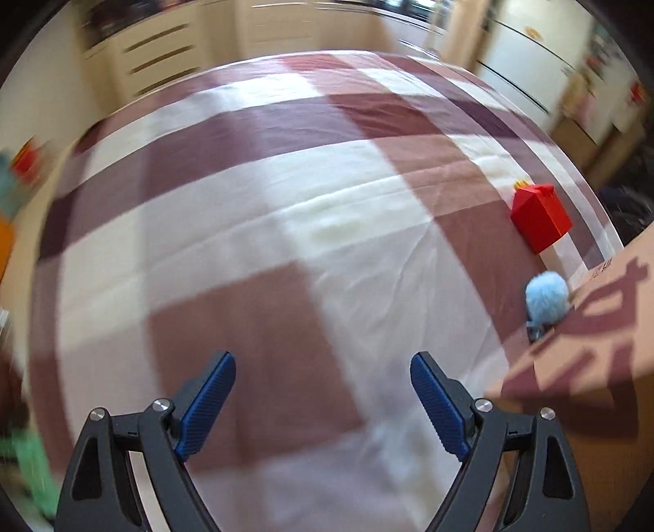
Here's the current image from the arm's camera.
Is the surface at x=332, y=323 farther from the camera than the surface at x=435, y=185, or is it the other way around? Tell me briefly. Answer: The surface at x=435, y=185, I'd say.
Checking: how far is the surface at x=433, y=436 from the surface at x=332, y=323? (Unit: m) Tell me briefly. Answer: roughly 0.090 metres
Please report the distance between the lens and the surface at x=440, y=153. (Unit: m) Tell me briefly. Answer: Close to 0.217 metres.
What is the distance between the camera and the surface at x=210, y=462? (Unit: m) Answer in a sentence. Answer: That's 0.088 metres.
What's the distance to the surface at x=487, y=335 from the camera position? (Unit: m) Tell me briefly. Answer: Around 0.145 metres.
